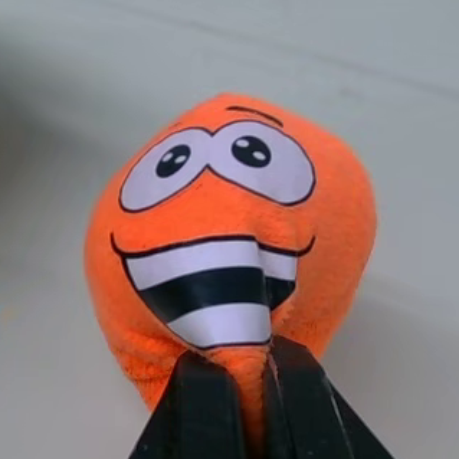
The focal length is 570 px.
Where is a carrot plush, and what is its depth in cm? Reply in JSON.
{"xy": [230, 235], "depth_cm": 9.4}
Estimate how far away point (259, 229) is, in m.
0.096
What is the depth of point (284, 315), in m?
0.100
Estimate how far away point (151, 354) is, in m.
0.100
